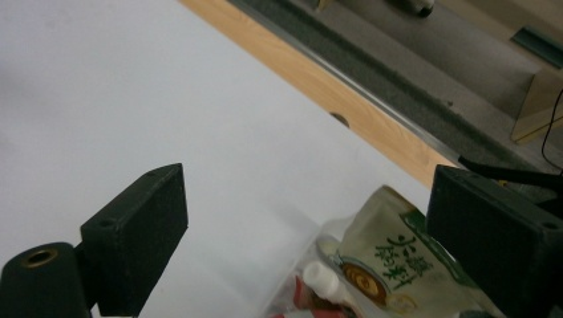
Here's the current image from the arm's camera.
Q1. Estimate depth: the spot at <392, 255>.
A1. 28.0 centimeters

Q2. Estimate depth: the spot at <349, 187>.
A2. 40.3 centimeters

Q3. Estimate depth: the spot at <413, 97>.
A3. 134.9 centimeters

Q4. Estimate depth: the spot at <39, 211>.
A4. 32.0 centimeters

